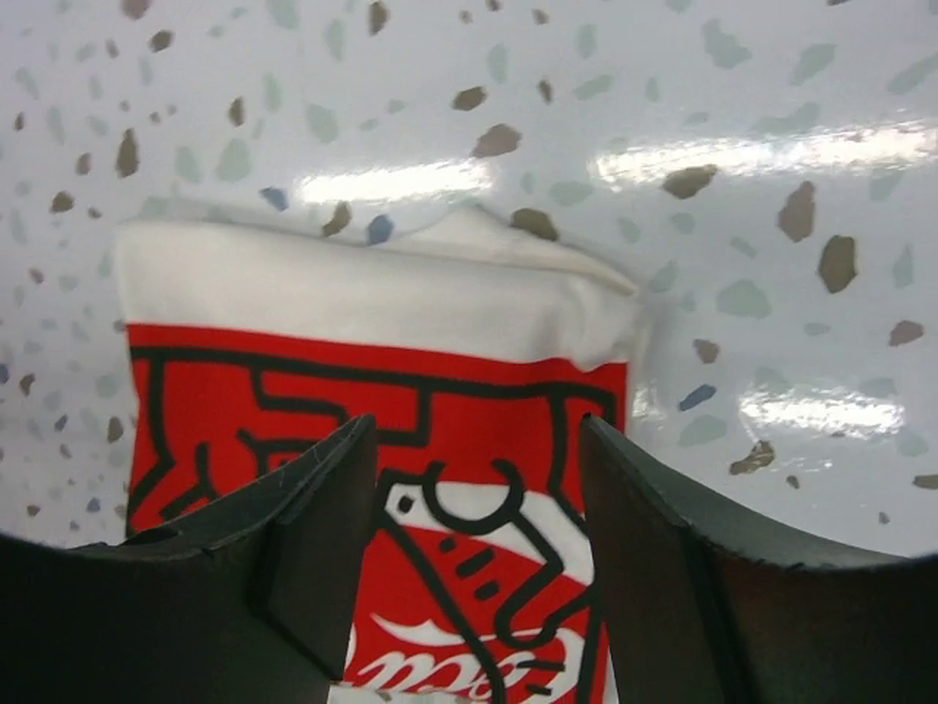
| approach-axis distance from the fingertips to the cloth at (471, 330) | 7.3 cm |
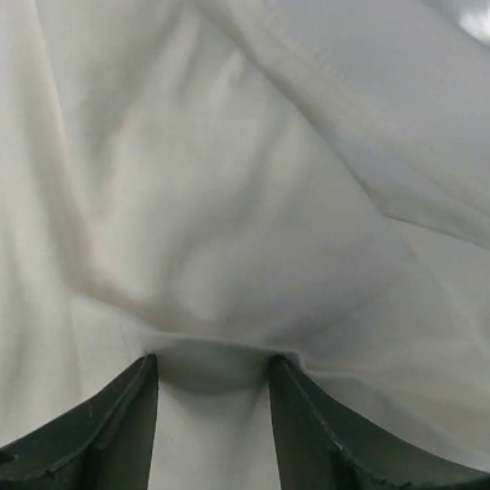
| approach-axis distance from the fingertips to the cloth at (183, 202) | 2.4 cm |
